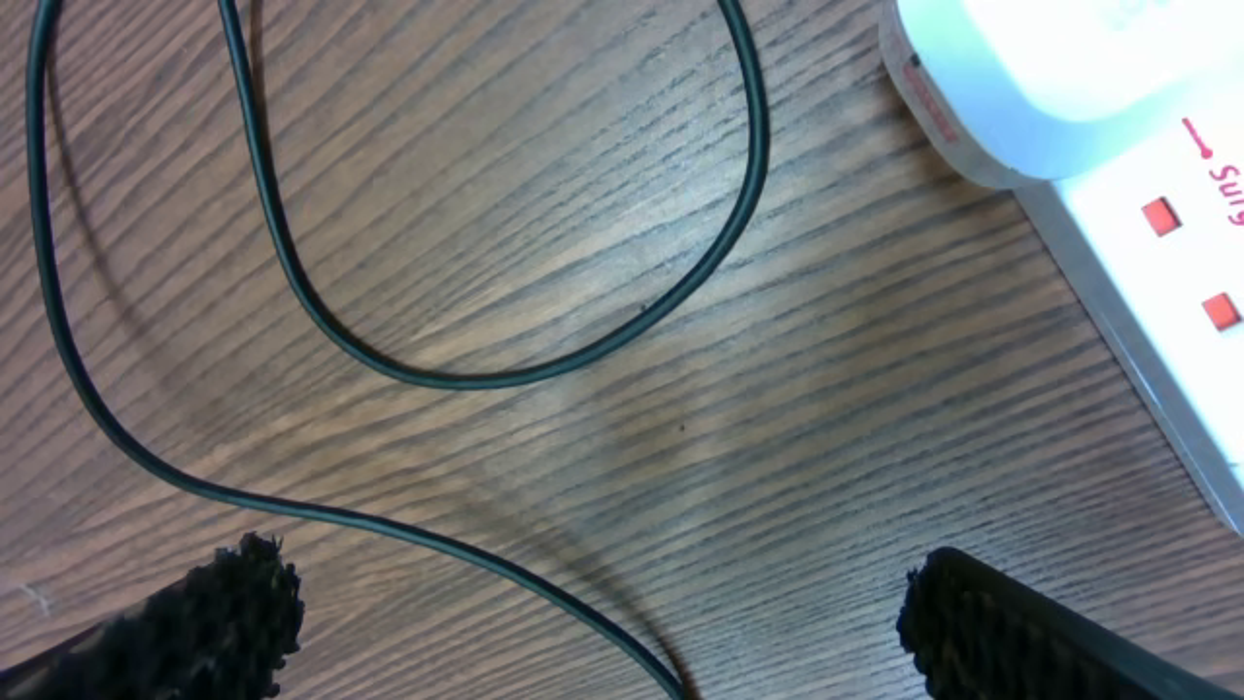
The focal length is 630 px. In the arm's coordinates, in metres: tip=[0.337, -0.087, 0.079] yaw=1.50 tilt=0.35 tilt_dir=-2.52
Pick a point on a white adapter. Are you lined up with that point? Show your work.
White adapter: at (1073, 96)
Spot straight below the gripper: (688, 421)
Offset right in the picture ~ 0.064 m
Offset up in the picture ~ 0.073 m
Picture right, in the arm's axes = (cos(yaw), sin(yaw)) = (cos(1.50), sin(1.50)) = (0.071, 0.997)
Picture up, in the arm's axes = (-sin(yaw), cos(yaw)) = (-0.997, 0.071)
Move = offset right * picture right + offset up * picture up = 0.064 * (0.071, 0.997) + 0.073 * (-0.997, 0.071) = (-0.068, 0.069) m
Goal = tip + move = (0.337, -0.087) + (-0.068, 0.069) = (0.269, -0.018) m
Distance to move = sqrt((-0.068)**2 + 0.069**2) = 0.097 m
Lined up (within 0.02 m)? 0.097 >= 0.02, so no
